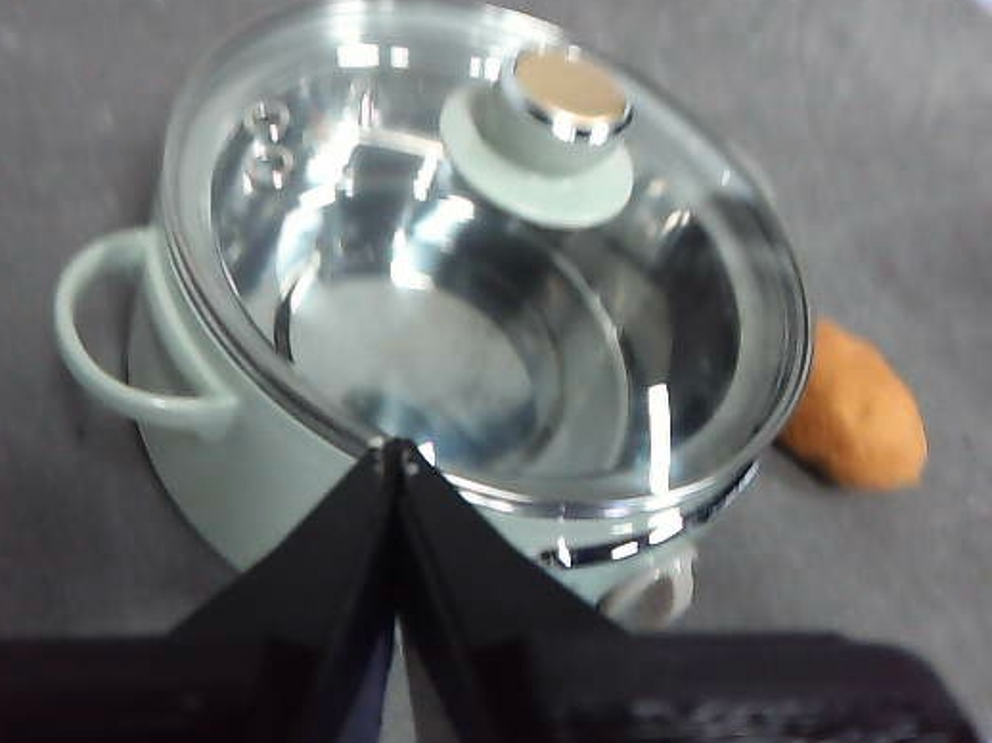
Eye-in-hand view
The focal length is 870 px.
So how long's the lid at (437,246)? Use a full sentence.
Measured end to end, the lid at (437,246) is approximately 234 mm.

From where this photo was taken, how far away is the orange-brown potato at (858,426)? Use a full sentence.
The z-distance from the camera to the orange-brown potato at (858,426) is 439 mm.

